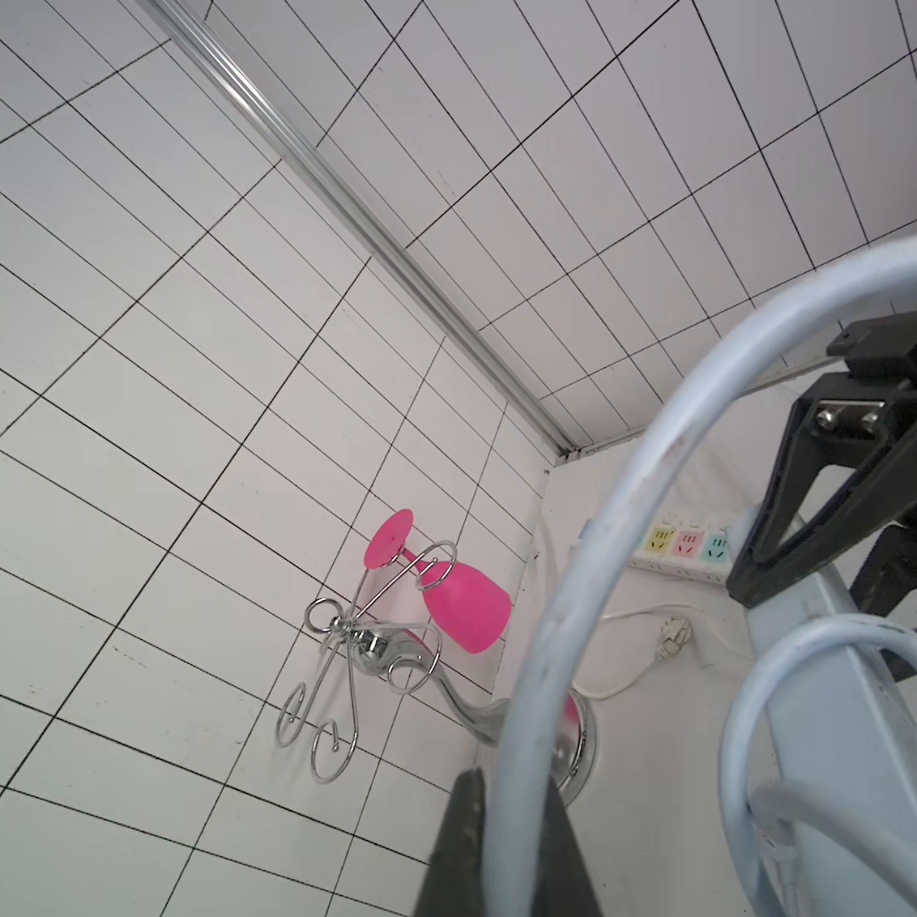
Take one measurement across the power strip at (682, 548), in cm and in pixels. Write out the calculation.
Physical size ~ 7.6 cm
Edges: (677, 576), (690, 512)
Size in the image = sqrt((690 - 677)**2 + (576 - 512)**2) = 65 px
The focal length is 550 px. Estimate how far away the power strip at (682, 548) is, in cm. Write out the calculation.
Depth = focal length * physical size / size in the image = 550 * 7.6 / 65 = 64.3 cm
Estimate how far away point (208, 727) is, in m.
0.529
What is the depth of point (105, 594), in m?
0.494
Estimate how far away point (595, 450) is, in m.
0.954
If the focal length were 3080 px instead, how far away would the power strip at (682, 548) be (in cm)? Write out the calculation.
Depth = focal length * physical size / size in the image = 3080 * 7.6 / 65 = 360.1 cm
